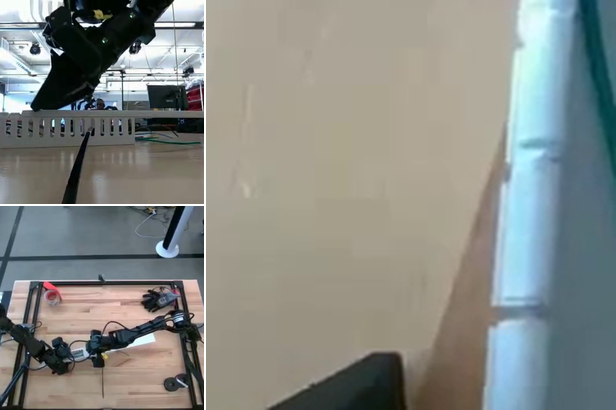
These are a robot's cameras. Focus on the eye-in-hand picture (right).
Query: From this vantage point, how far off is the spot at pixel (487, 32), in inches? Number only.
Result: 5.0
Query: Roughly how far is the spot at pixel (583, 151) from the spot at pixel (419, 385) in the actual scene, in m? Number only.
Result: 0.043
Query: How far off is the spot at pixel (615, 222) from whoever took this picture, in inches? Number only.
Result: 4.3
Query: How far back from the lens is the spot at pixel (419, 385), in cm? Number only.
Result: 11.8
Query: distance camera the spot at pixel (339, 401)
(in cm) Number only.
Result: 9.0
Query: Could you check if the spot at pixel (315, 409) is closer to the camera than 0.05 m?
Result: no
